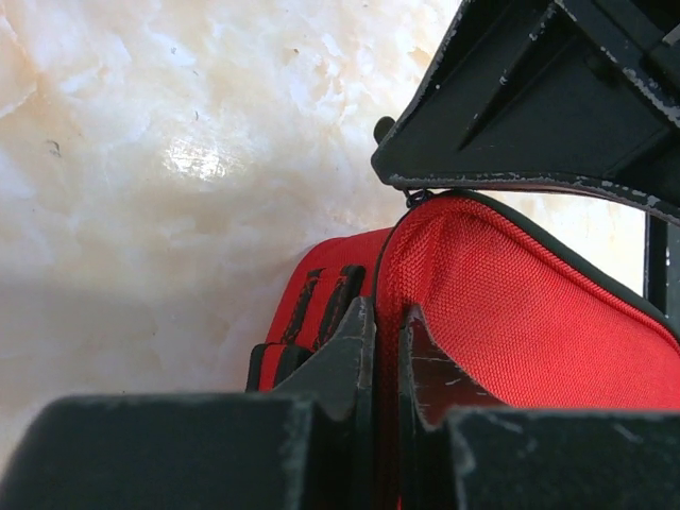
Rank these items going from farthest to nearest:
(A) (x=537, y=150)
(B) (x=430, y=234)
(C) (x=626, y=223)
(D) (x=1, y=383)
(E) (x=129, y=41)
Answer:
(C) (x=626, y=223), (E) (x=129, y=41), (D) (x=1, y=383), (B) (x=430, y=234), (A) (x=537, y=150)

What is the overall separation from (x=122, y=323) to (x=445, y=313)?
0.416 feet

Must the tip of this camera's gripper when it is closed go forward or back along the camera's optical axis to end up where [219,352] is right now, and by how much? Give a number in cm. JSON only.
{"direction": "forward", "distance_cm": 5.7}

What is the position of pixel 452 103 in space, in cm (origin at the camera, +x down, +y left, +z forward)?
(-4.6, -3.4, 13.8)

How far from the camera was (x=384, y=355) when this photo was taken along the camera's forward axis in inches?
4.94

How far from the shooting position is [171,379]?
0.20 metres

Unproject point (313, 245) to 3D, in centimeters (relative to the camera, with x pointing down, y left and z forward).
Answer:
(-0.5, 1.2, 23.3)

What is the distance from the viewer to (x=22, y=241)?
17.6 centimetres

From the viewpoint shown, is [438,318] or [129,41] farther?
[129,41]

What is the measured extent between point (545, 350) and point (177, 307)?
0.491ft

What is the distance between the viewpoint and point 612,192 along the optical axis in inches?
3.90

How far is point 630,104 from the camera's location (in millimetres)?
101

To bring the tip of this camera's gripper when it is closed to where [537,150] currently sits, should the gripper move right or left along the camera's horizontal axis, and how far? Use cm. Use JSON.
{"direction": "right", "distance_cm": 3.8}

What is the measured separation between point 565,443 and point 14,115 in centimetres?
20.9

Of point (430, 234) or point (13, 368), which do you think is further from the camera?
point (13, 368)

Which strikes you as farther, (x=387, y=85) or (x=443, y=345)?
(x=387, y=85)

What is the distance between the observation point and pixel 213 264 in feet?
0.68

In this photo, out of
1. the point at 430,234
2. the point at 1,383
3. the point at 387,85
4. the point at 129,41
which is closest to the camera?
the point at 430,234

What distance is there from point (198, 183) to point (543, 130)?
5.81 inches

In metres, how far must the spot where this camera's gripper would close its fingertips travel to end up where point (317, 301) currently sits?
0.04

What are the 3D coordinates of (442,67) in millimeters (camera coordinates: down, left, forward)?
(-57, -31, 136)

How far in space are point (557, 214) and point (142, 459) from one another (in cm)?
35.5

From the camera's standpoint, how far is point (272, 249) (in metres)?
0.22

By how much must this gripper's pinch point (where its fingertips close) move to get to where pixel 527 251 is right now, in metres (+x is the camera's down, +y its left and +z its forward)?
(-0.021, -0.055, 0.016)

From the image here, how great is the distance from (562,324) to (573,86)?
3.90 inches

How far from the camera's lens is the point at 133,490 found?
0.03 meters

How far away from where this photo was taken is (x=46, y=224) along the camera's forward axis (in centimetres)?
18.0
